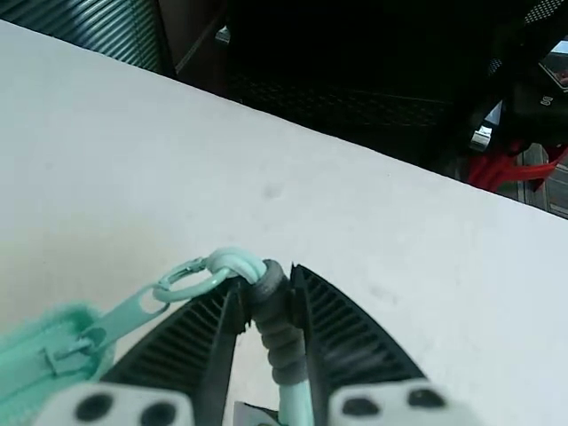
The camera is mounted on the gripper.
| real distance pixel (250, 162) to pixel (499, 346) | 0.280 m |
| pixel (272, 304) depth beyond pixel (364, 326) | 0.032 m |
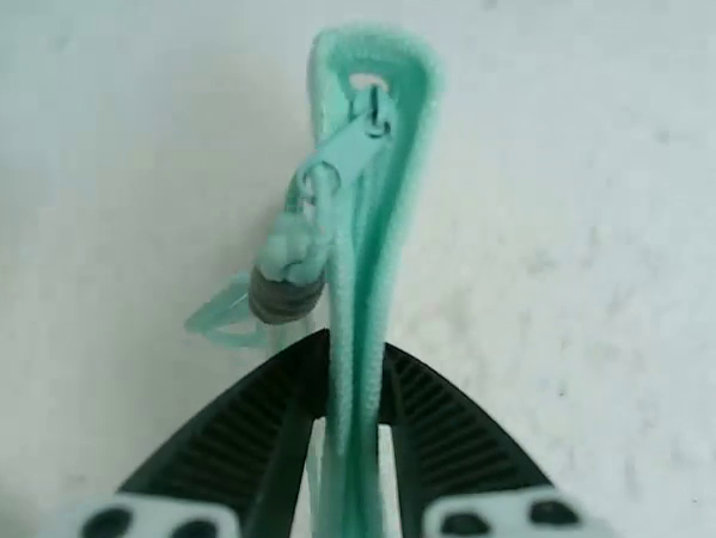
| real distance pixel (262, 480) to pixel (178, 490) | 0.013 m |
| pixel (616, 277) depth beyond pixel (262, 480) | 0.214 m |
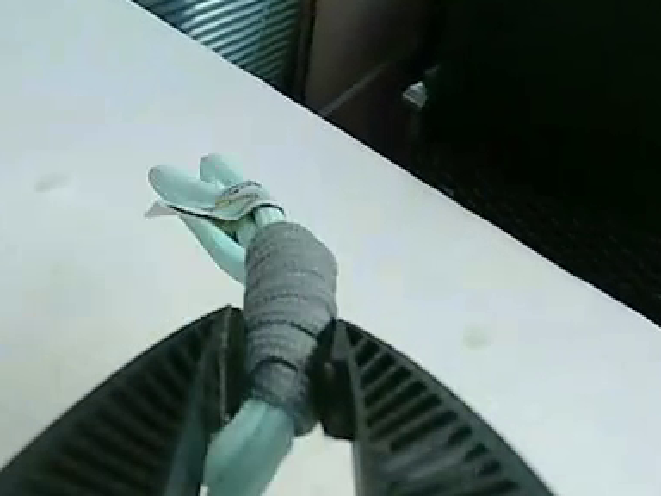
| real distance pixel (241, 477) to pixel (579, 286) | 0.454 m |
| pixel (505, 35) depth beyond pixel (284, 102) | 0.145 m |
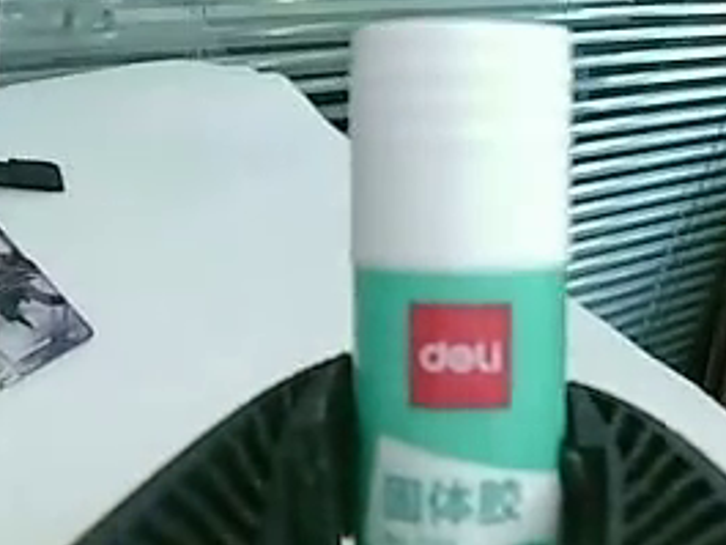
| real distance pixel (683, 165) to pixel (291, 102) | 0.623 m |
| pixel (604, 275) depth beyond pixel (664, 466) | 1.140 m |
